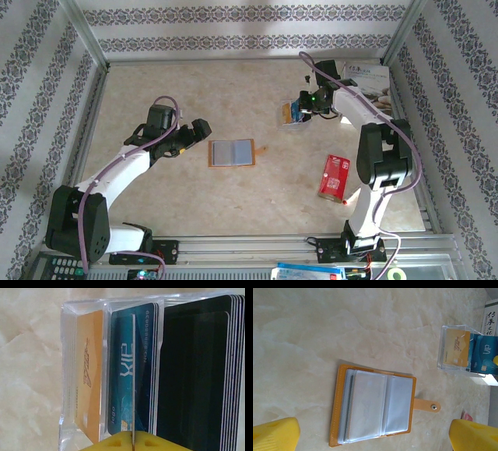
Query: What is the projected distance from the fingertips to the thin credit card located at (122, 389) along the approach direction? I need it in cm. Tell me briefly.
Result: Roughly 5.0 centimetres ahead of the tips.
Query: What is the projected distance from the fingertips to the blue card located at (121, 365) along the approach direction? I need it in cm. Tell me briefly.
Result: Roughly 5.9 centimetres ahead of the tips.
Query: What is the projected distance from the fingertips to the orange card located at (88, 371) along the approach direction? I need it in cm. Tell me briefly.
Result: Roughly 6.9 centimetres ahead of the tips.
